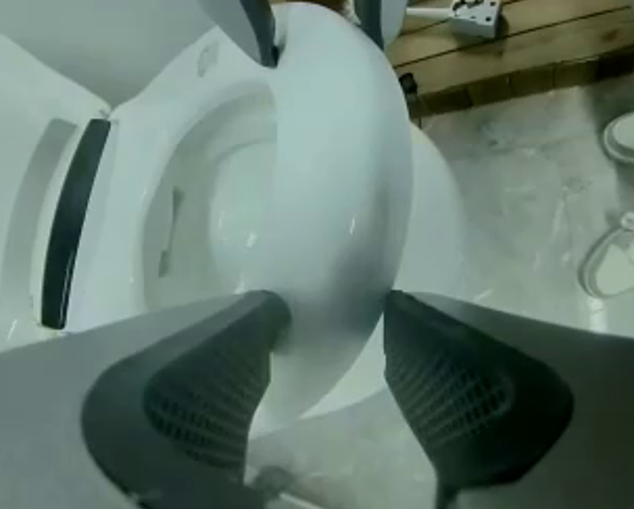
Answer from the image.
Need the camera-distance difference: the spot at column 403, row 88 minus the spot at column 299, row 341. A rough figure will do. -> about 41 centimeters
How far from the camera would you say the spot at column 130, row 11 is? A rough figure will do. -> about 55 centimeters
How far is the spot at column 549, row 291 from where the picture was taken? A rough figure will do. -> about 50 centimeters
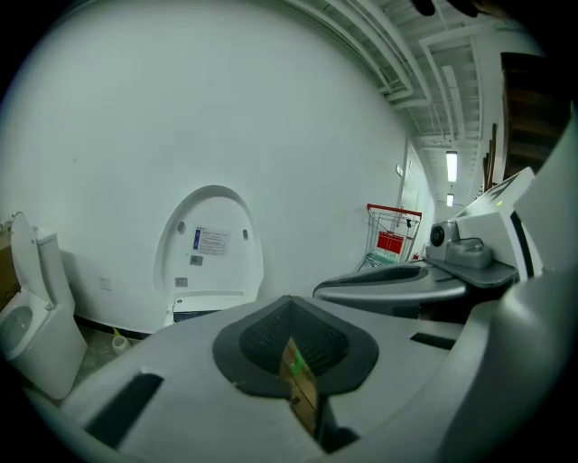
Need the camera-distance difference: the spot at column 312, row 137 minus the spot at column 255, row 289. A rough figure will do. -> about 18 centimeters
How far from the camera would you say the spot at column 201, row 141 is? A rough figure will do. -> about 49 centimeters
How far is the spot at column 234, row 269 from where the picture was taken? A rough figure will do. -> about 58 centimeters
